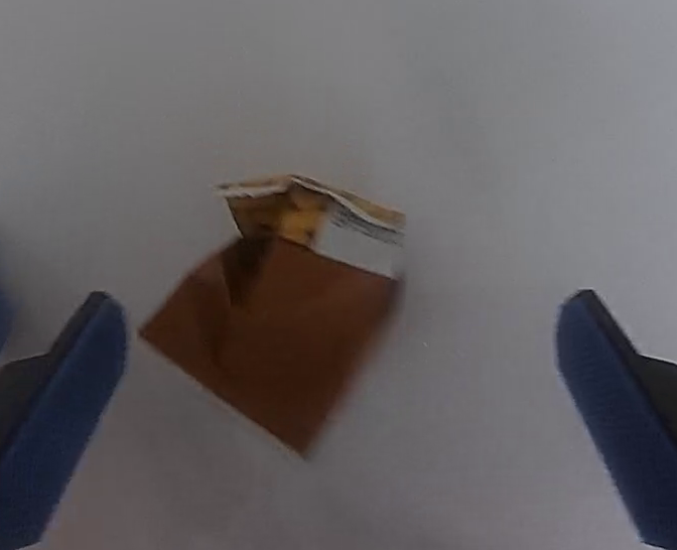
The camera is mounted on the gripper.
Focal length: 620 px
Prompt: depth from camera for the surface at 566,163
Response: 0.145 m

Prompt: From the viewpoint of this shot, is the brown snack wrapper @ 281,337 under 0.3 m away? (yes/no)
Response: yes

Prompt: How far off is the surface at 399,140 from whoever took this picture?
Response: 0.156 m

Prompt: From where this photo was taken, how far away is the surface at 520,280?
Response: 0.146 m

